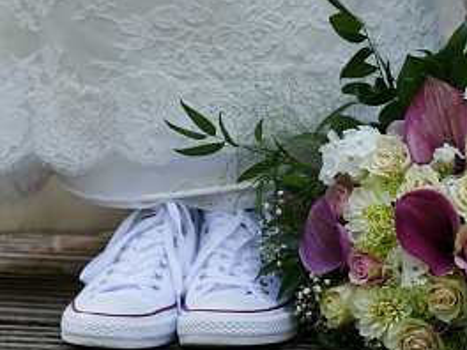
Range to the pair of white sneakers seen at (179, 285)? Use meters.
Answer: 1.6m from the camera.
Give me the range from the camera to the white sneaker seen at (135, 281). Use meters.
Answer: Maybe 1.6m.
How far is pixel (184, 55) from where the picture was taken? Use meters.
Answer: Depth: 1.6m.
